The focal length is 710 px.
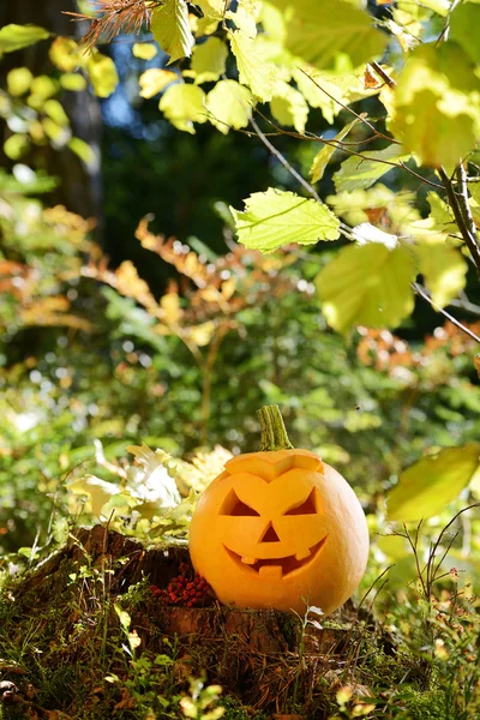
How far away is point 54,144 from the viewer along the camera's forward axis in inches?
161

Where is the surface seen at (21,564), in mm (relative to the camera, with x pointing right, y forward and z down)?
(-419, 1364, 392)

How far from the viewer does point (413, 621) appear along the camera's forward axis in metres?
1.19

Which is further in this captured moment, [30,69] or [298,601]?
[30,69]

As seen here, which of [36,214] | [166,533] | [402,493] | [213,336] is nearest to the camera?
[402,493]

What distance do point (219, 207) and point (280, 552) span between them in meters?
1.74

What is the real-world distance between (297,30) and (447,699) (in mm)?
712

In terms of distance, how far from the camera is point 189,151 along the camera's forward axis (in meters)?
6.50

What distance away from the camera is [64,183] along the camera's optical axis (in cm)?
438

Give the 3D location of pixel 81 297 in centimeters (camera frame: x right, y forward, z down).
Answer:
(-91, 409, -36)

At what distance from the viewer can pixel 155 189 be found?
22.8 ft

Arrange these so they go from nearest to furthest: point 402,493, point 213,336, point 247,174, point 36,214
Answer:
point 402,493 → point 213,336 → point 36,214 → point 247,174

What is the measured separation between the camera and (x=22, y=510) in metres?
1.94

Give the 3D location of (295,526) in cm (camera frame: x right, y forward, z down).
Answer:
(8, 103, 24)

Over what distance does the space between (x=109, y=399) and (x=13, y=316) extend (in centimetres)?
77

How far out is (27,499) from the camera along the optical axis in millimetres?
1984

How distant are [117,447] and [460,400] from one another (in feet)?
6.45

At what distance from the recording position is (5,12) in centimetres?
430

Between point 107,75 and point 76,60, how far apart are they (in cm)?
29

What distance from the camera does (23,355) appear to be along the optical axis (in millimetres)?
4387

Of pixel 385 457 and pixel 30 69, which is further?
pixel 30 69

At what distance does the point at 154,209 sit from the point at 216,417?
13.8 ft

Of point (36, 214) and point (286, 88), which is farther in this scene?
point (36, 214)
